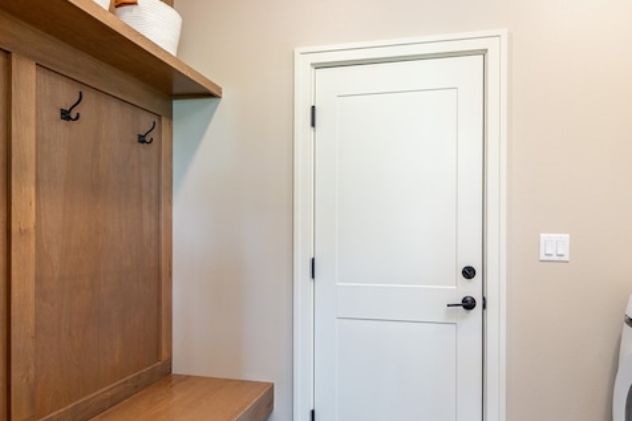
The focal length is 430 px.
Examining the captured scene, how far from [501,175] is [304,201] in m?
0.89

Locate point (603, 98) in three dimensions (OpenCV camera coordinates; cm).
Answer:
(120, -46, 179)

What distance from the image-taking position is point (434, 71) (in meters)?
1.96

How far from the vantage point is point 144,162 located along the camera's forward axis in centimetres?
205

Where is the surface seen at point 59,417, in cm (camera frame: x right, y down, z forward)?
(-92, 74, 152)

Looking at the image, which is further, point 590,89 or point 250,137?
point 250,137

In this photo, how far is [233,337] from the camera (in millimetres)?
2138

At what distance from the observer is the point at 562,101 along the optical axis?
5.99ft

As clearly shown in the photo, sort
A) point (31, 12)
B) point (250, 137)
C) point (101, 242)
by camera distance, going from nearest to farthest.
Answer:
1. point (31, 12)
2. point (101, 242)
3. point (250, 137)

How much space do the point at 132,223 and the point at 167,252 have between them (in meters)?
0.29

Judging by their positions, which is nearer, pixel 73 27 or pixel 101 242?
pixel 73 27

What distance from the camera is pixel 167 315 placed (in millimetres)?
2183

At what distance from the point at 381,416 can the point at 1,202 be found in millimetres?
1733

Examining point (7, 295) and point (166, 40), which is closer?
point (7, 295)

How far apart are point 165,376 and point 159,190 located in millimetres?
937

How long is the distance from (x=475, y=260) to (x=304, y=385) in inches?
39.2

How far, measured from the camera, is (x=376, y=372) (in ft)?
6.48

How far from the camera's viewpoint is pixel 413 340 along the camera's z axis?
1939mm

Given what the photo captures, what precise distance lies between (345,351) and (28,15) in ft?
5.80

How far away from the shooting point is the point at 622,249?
1.75 m

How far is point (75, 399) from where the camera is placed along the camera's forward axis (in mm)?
1613

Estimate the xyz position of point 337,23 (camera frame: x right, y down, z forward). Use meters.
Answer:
(0.11, -0.88, 2.07)

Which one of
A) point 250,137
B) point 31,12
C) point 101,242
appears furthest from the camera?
point 250,137
